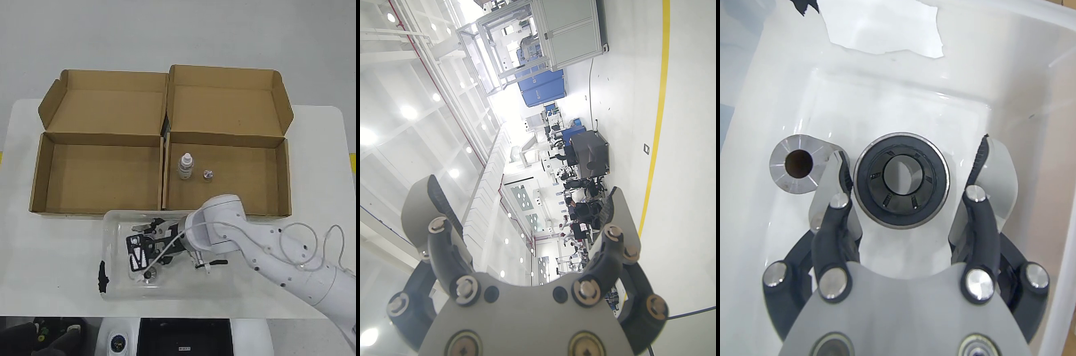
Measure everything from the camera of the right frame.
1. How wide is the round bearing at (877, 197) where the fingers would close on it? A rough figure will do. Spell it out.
five centimetres
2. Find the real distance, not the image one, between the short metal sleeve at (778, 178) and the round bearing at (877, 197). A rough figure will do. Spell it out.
seven centimetres
